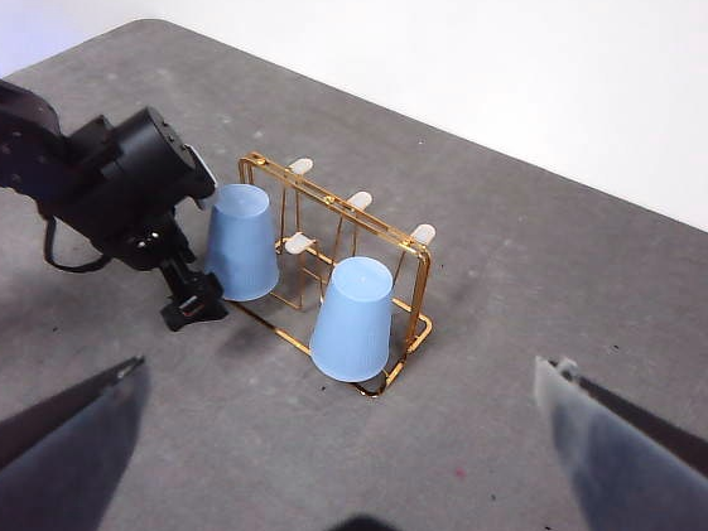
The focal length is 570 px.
Depth of point 186,404 from the viewer in cm? No need to be exact. -> Maybe 58 cm.
dist point 369,233 to point 186,404 in cm? No need to be exact. -> Roughly 32 cm in a straight line.
I want to know how far point 602,80 is from the camera. Use cm. No need to be exact. -> About 78 cm.
Which has the larger depth value, point 216,291 or point 562,223? -> Point 562,223 is the farther one.
Would point 544,488 be farther from the viewpoint than point 136,151? -> yes
For this image, determine the depth of point 369,233. Use cm. No need to be exact. -> It's roughly 76 cm from the lens.
Now find how far point 562,223 is from point 602,80. Use cm. No need to be exact. -> roughly 20 cm
